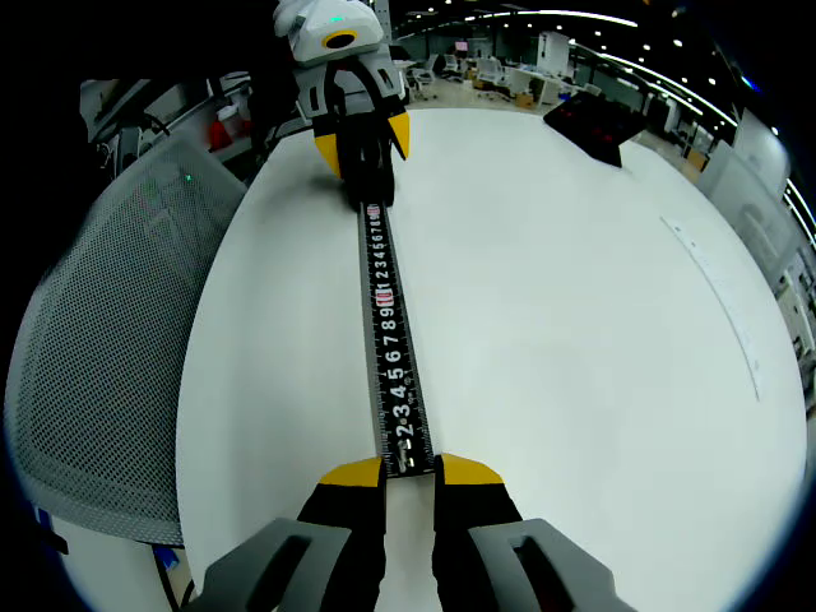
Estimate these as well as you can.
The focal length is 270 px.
Operator: I'm wondering whether the black tape measure is less wide than 1 centimetre. Yes or no?
Robot: No
